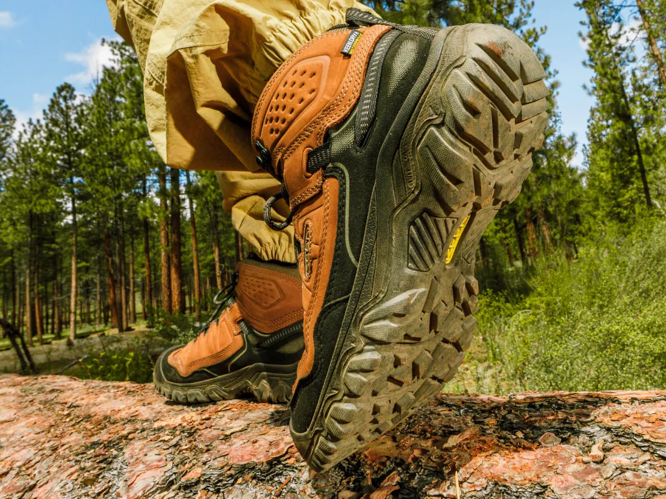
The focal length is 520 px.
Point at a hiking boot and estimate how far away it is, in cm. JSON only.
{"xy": [390, 206], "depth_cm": 31.8}
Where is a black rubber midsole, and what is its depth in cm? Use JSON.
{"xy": [367, 257], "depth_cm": 31.6}
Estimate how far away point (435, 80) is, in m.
0.31
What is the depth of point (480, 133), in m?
0.30
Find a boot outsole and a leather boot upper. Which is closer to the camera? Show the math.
Boot outsole: pixel (430, 236), depth: about 30.9 cm
Leather boot upper: pixel (294, 144), depth: about 35.4 cm
Depths: 30.9 < 35.4
Closer: boot outsole
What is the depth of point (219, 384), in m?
0.48
